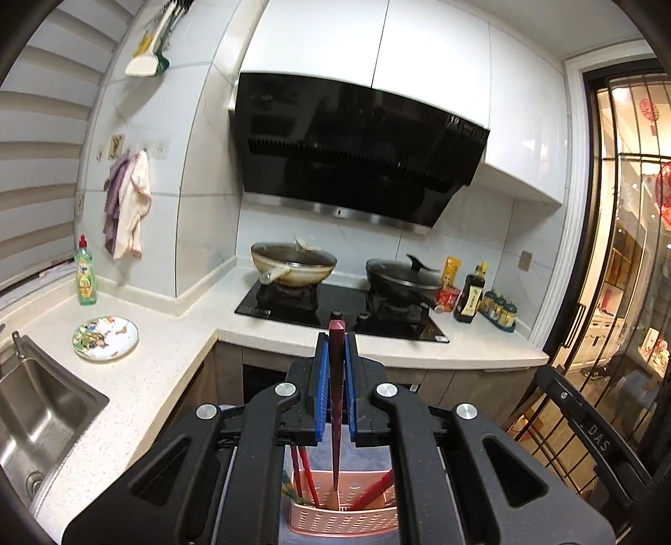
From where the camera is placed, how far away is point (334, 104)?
0.707 meters

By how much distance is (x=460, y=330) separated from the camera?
0.978 meters

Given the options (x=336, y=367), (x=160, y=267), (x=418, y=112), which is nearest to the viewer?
(x=336, y=367)

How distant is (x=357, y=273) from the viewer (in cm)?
127.7

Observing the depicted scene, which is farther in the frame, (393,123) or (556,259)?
(556,259)

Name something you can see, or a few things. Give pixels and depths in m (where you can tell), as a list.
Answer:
- glass door (629, 251)
- pink slotted utensil basket (342, 517)
- white L-shaped counter (168, 356): 0.492 m
- dark red chopstick (336, 402)

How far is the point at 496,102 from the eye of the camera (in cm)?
69.0

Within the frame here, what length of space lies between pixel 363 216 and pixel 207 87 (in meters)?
0.838

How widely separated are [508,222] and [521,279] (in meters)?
0.358

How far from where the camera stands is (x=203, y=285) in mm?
839

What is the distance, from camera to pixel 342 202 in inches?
43.27

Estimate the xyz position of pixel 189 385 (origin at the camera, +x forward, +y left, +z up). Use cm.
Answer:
(50.6, 35.4, -27.4)

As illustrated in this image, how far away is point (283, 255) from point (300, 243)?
0.248 ft

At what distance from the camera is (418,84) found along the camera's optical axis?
677 millimetres

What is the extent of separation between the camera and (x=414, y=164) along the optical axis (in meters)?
0.831

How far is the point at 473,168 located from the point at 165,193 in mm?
1014

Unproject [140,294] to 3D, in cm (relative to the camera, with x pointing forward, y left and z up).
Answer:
(63.6, 61.4, -7.1)

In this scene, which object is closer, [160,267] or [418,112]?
[160,267]
